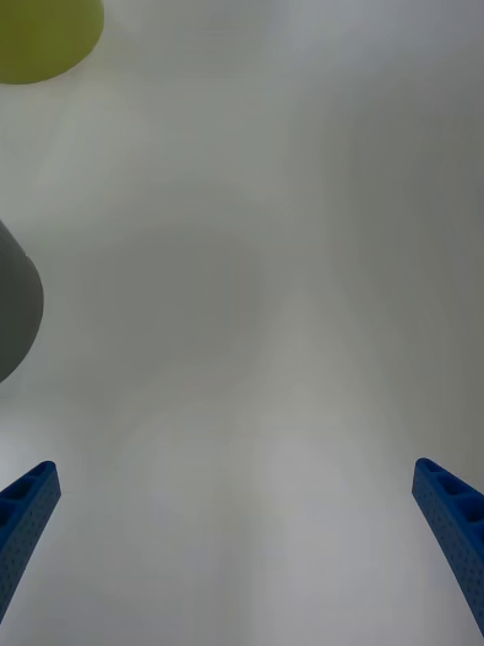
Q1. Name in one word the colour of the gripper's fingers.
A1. Blue

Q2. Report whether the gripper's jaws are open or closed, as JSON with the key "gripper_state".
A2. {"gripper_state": "open"}

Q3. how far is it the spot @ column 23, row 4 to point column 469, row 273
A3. 45.1 cm

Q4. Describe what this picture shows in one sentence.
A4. Two blue gripper fingers are spread apart over a plain, pale surface, with a yellow-green rounded object and a dark gray rounded object partly visible at the left edge.

